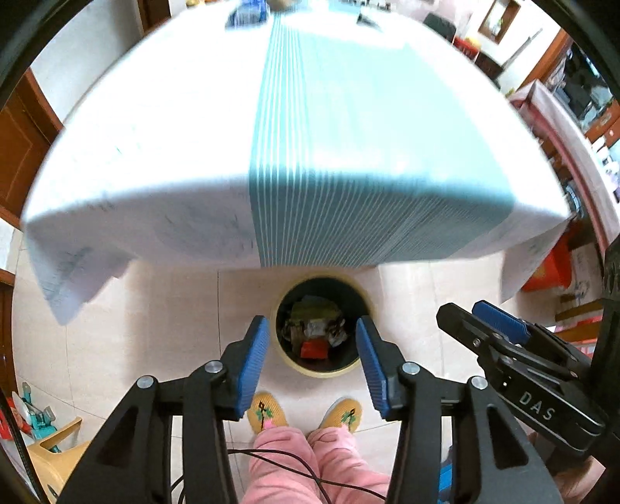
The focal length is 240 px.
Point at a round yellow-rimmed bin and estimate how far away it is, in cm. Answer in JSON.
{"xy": [339, 287], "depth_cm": 58.0}
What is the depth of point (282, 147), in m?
0.131
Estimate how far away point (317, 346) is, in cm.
62.5
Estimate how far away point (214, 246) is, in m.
0.184
